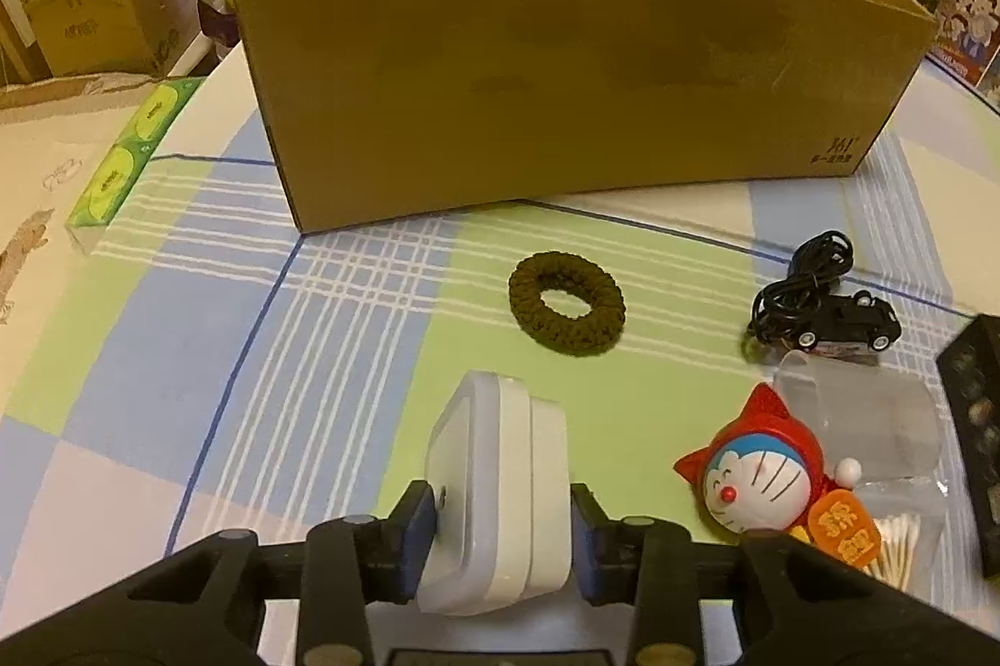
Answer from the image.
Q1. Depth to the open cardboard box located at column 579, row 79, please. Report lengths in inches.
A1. Its depth is about 8.1 inches.

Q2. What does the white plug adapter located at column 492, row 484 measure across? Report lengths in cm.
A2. Approximately 3.5 centimetres.

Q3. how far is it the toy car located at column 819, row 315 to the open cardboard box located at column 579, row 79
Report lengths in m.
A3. About 0.147 metres apart.

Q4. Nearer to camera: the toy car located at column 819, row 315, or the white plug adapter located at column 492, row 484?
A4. The white plug adapter is nearer.

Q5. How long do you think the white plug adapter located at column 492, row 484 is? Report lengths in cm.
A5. About 5.8 centimetres, I think.

